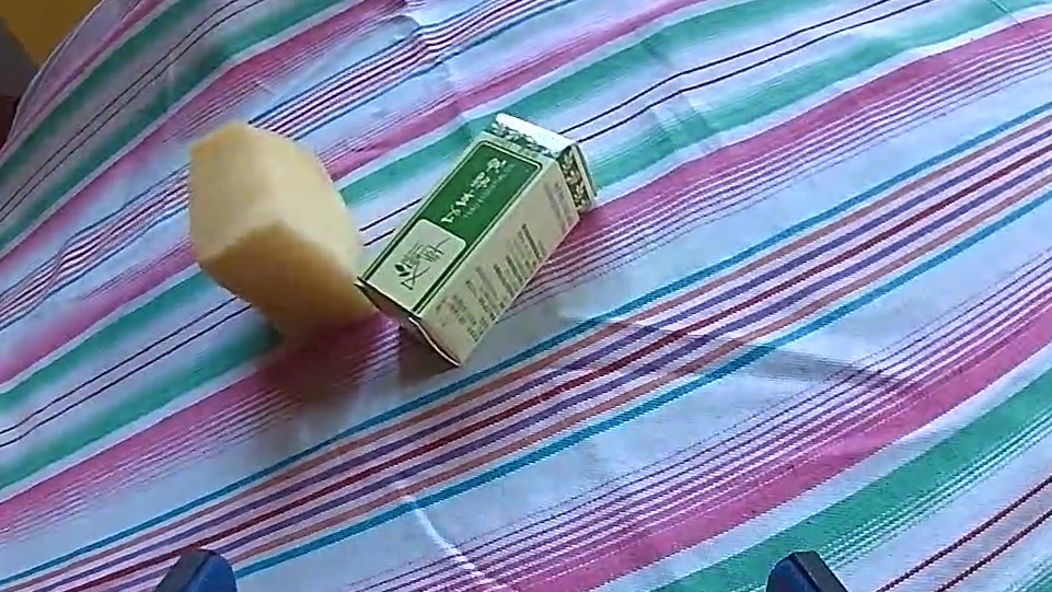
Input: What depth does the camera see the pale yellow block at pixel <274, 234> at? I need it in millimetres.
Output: About 183 millimetres.
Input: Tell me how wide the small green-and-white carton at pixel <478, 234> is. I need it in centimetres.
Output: About 3.9 centimetres.
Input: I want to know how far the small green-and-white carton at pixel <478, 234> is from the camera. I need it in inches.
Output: About 7.2 inches.
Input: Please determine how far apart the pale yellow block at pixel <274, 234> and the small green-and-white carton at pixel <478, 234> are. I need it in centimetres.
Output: About 5.9 centimetres.
